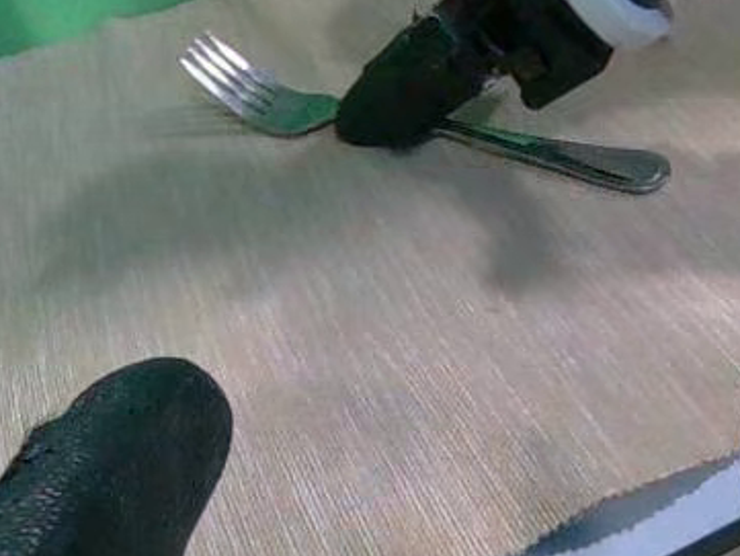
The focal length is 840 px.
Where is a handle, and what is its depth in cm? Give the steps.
Location: (622, 169)
Edges: (468, 145), (667, 176)
Size in pixels = sqrt((667 - 468)^2 + (176 - 145)^2) = 201 px
Actual size: about 7.0 cm
Distance from the camera = focal length * actual size / size in pixels = 840 * 7.0 / 201 = 29.3 cm
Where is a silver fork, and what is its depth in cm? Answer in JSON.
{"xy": [275, 107], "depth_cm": 32.8}
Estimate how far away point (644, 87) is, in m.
0.320
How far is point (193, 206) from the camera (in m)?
0.299
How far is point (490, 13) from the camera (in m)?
0.245
